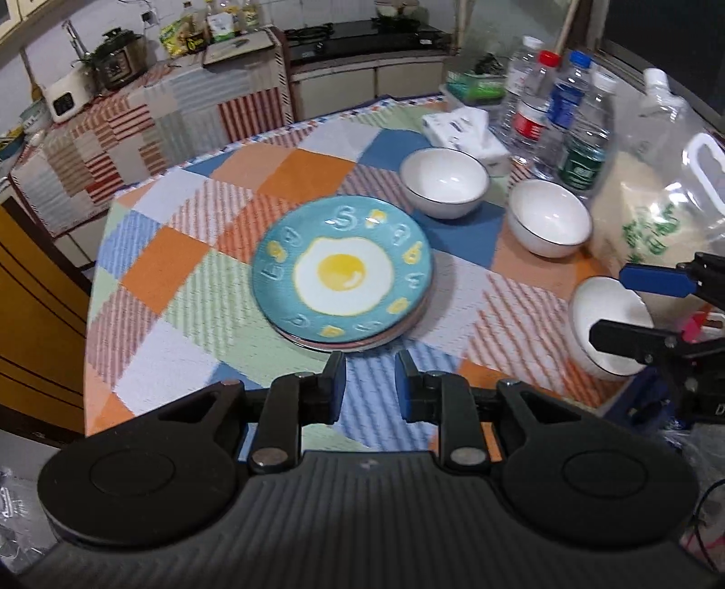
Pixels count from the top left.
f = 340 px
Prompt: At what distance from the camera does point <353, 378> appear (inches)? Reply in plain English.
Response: The z-distance from the camera to point <353, 378> is 13.0in.

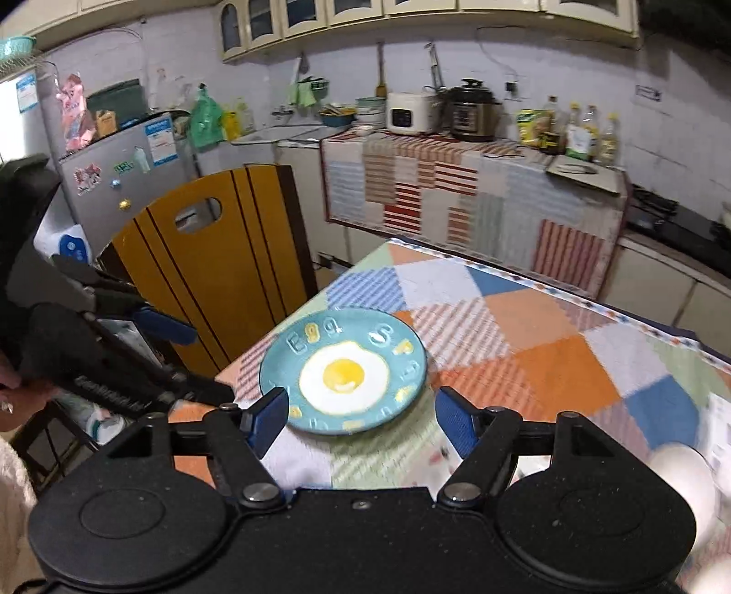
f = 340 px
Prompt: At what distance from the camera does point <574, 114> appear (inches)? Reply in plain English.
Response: The z-distance from the camera to point <574, 114> is 41.0in.

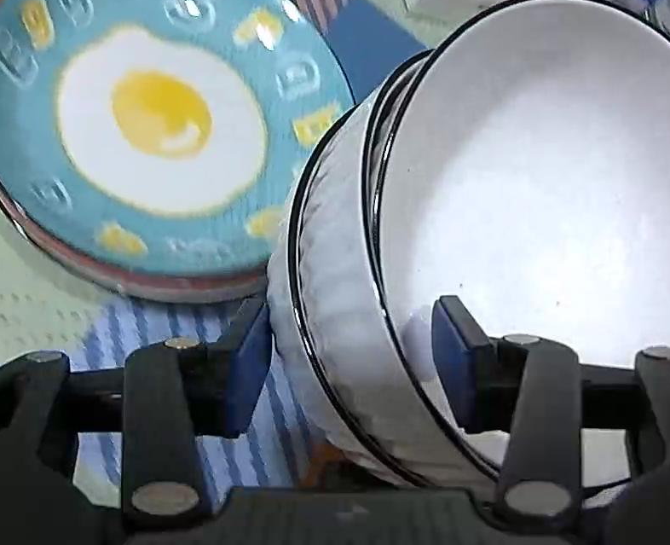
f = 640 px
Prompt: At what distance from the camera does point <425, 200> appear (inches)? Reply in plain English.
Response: The z-distance from the camera to point <425, 200> is 6.6in.

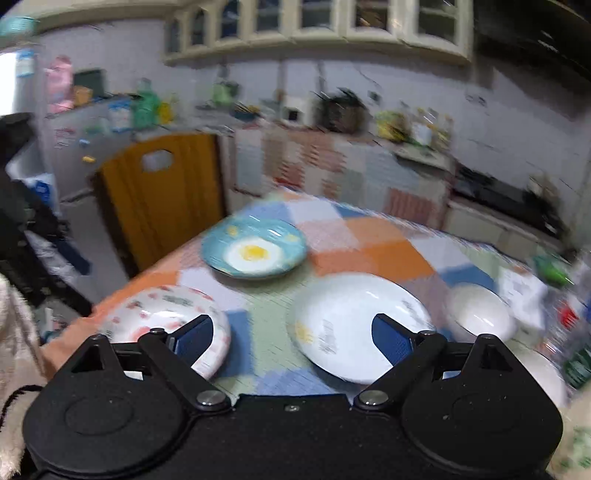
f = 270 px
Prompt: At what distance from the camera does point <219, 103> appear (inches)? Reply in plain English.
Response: The z-distance from the camera to point <219, 103> is 80.1in.

